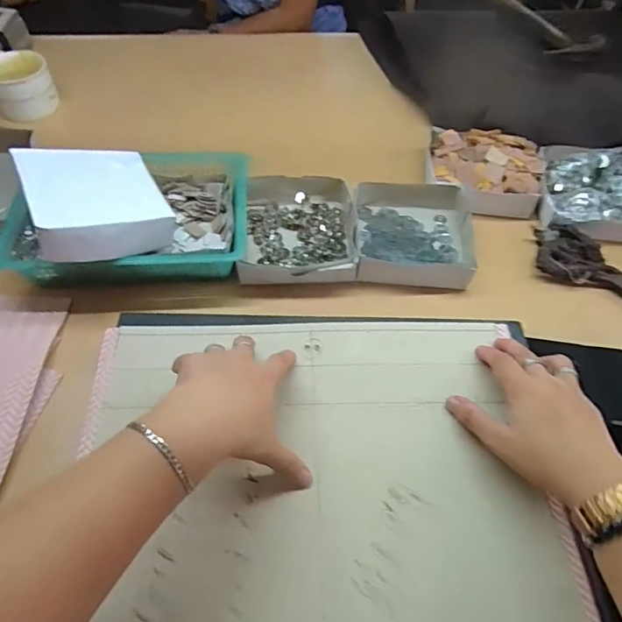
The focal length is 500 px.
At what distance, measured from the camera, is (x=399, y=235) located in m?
0.607

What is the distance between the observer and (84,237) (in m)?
0.469

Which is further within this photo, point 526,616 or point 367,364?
point 367,364

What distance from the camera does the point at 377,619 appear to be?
1.144 feet

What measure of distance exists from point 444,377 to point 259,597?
0.785 feet

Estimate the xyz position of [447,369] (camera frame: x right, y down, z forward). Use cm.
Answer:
(12.8, 5.5, 46.7)

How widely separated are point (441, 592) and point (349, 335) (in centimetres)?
22.9

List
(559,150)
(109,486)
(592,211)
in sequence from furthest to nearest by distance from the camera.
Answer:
(559,150) → (592,211) → (109,486)

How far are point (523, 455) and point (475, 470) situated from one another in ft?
0.161

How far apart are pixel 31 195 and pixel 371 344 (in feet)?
1.143

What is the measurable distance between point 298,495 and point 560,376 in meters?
0.241

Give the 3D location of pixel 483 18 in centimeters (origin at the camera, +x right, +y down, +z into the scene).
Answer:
(28.5, -48.4, 82.7)

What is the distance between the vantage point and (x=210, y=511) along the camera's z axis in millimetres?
385

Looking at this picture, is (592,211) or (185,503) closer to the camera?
(185,503)

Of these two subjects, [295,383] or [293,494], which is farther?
[295,383]

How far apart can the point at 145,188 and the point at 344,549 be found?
39.1 cm

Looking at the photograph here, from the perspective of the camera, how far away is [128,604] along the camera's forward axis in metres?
0.343

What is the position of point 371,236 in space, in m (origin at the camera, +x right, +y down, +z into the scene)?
(0.074, -0.089, 0.603)

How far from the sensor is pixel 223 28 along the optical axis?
97.4cm

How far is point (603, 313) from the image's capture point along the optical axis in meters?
0.548

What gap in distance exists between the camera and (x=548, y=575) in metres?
0.369

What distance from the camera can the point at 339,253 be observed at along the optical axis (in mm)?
585

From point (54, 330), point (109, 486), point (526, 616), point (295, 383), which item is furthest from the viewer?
point (54, 330)
